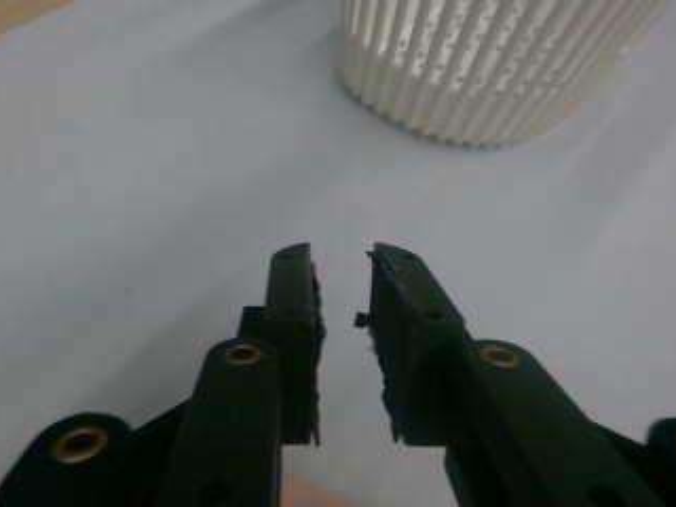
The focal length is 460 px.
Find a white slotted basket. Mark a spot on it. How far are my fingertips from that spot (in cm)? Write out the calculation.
Where the fingertips would meet: pixel (341, 284), depth ≈ 11.4 cm
White slotted basket: pixel (478, 68), depth ≈ 16.4 cm
Ahead = object depth − fingertip depth = 16.4 − 11.4 = 5.0 cm
Right of the fingertips ≈ 5.4 cm
Down from the fingertips ≈ -7.4 cm
Distance = √(ahead² + right² + down²) = √(5.0² + 5.4² + (-7.4)²) = 10.4 cm
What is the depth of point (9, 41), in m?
0.221
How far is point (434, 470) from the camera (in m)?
0.140
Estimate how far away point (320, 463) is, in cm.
13.9
